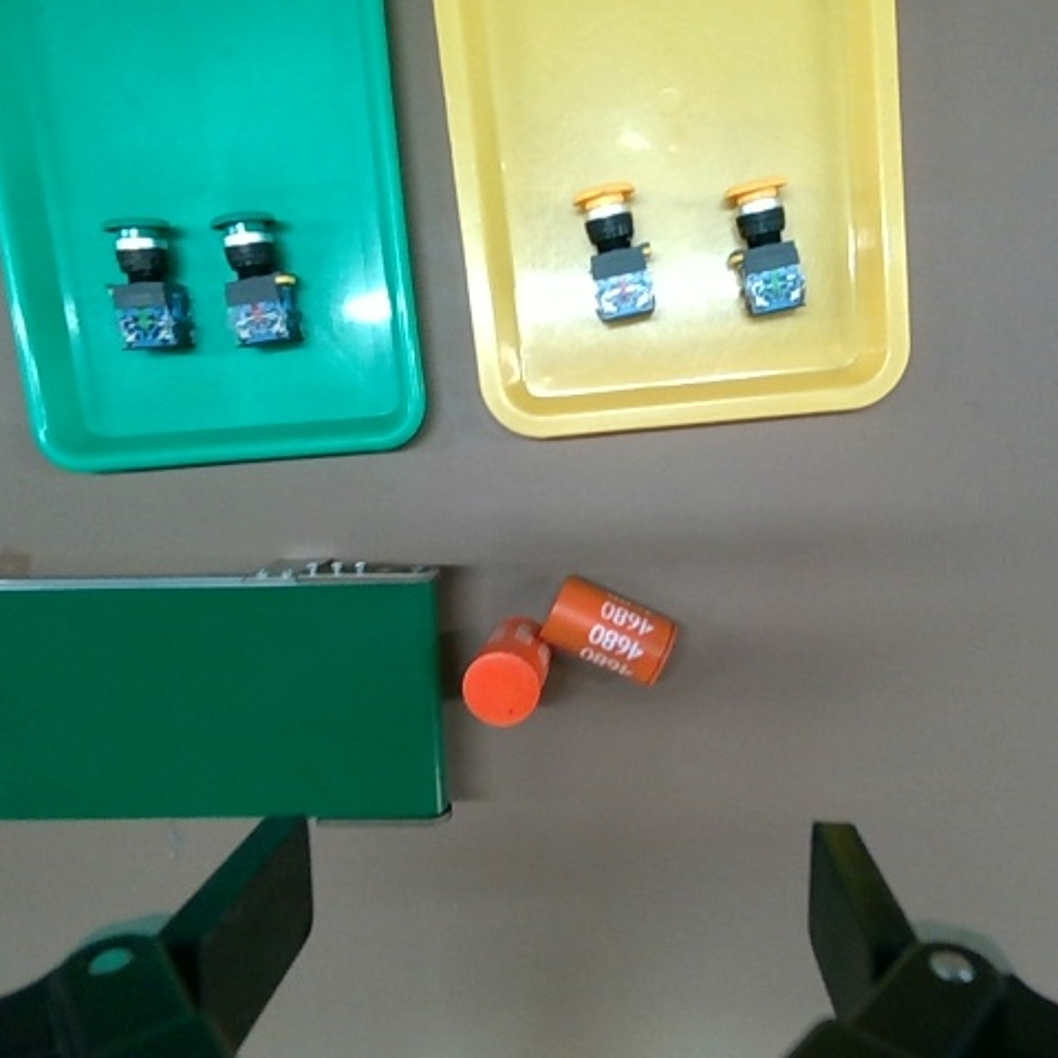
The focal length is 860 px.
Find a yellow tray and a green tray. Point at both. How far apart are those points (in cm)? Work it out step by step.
Yellow tray: pixel (675, 98), depth: about 52.4 cm
Green tray: pixel (186, 111), depth: about 52.9 cm
Offset across the image: about 30.6 cm
Depth offset = 52.9 - 52.4 = 0.5 cm
Total distance = sqrt(offset across the image^2 + depth offset^2) = sqrt(30.6^2 + 0.5^2) = 30.6 cm
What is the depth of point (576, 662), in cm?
58.1
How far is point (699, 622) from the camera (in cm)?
57.5
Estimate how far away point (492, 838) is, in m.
0.60
